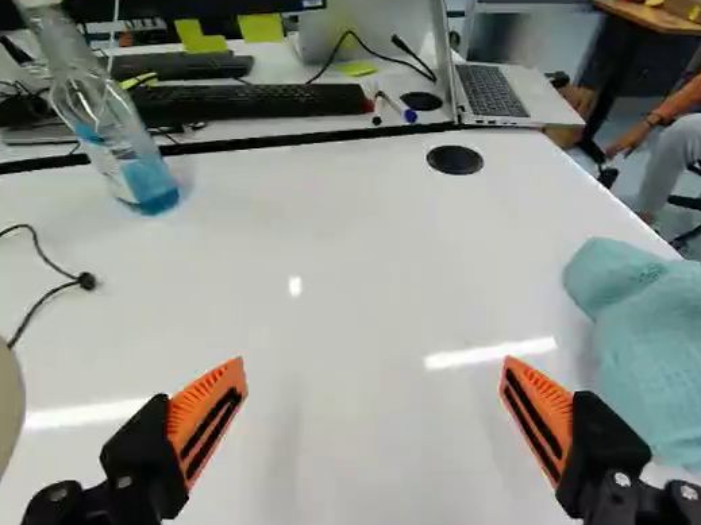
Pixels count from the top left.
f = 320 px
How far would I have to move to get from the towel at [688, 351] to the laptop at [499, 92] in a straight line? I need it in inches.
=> 24.1 in
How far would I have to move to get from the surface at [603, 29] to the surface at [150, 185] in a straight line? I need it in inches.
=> 126.4 in
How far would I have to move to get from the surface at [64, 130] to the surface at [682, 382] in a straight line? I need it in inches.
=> 33.5 in
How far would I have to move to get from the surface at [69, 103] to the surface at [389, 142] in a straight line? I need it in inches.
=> 16.3 in
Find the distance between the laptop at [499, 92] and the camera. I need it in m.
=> 0.670 m
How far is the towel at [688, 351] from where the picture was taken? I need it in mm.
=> 216 mm
